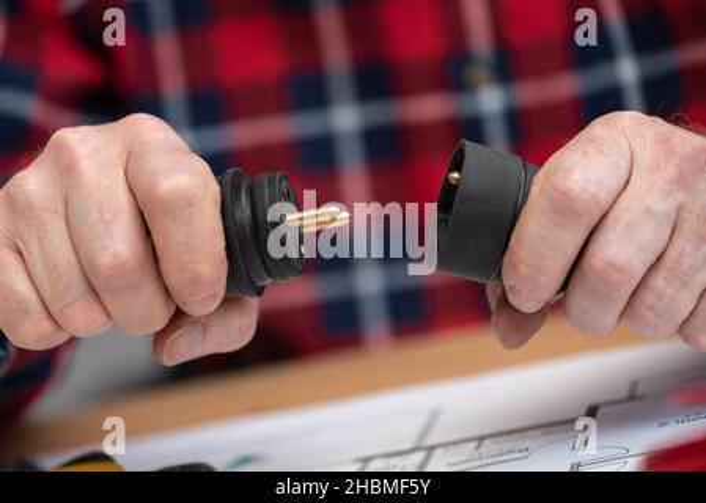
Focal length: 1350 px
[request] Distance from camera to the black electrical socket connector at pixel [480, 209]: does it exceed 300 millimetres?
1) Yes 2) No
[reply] 1) Yes
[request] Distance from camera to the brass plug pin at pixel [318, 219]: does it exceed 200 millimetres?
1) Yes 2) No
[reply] 1) Yes
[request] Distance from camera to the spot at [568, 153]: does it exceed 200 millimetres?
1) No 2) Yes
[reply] 2) Yes
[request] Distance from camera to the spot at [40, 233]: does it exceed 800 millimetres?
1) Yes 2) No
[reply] 2) No
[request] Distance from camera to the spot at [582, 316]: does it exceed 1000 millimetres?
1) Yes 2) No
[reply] 2) No
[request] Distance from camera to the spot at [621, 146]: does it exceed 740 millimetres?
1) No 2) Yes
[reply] 1) No
